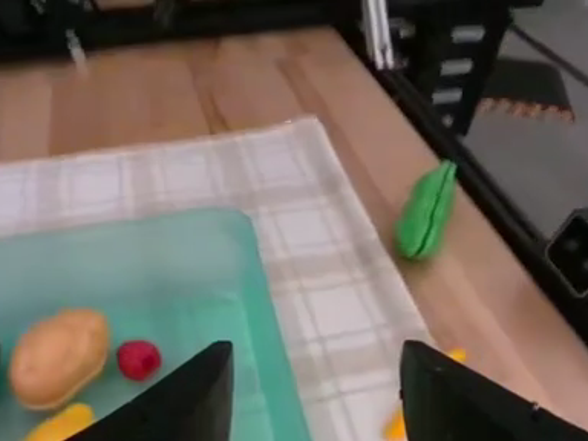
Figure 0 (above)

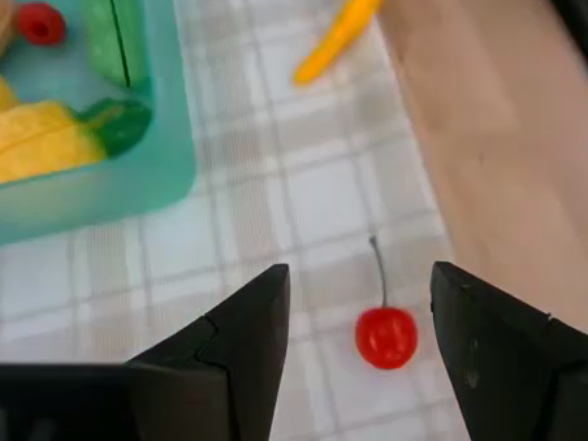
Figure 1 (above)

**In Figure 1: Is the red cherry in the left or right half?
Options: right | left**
right

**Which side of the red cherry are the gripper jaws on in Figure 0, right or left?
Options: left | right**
right

